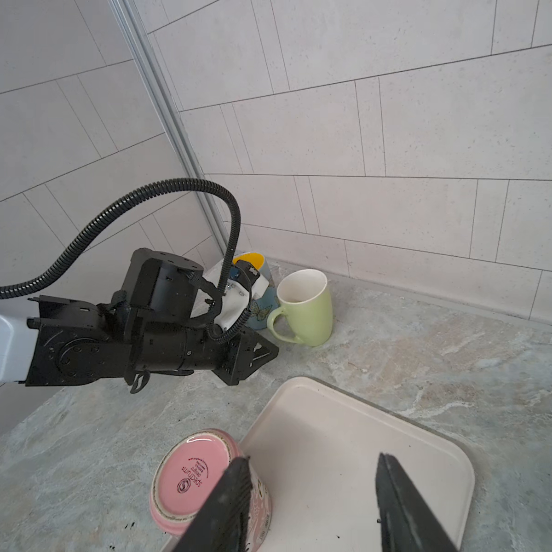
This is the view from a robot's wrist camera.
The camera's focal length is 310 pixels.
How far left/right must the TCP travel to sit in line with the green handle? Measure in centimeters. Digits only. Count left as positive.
4.4
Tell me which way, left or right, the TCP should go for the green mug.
right
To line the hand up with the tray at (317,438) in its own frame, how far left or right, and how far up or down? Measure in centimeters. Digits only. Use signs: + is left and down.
(-1.1, 25.2)
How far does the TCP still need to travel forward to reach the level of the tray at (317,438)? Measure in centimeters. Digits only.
22.6
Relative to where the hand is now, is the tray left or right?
right
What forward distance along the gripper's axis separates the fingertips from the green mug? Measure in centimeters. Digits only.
35.7
